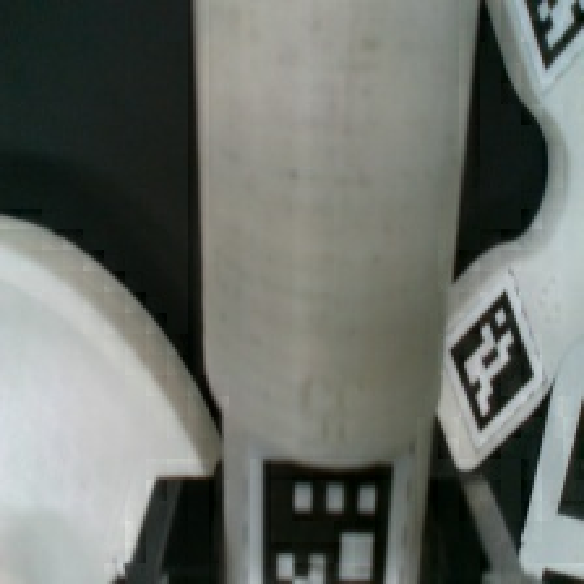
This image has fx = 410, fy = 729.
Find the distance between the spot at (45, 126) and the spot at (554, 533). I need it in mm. That's roughly 201 millimeters.
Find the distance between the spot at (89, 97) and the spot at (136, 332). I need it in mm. That's roughly 47 millimeters.
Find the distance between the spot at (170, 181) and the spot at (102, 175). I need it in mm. That's roughly 23 millimeters.
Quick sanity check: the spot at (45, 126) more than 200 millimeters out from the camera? No
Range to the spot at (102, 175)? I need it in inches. Depth: 5.6 inches.
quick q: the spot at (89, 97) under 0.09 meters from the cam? No
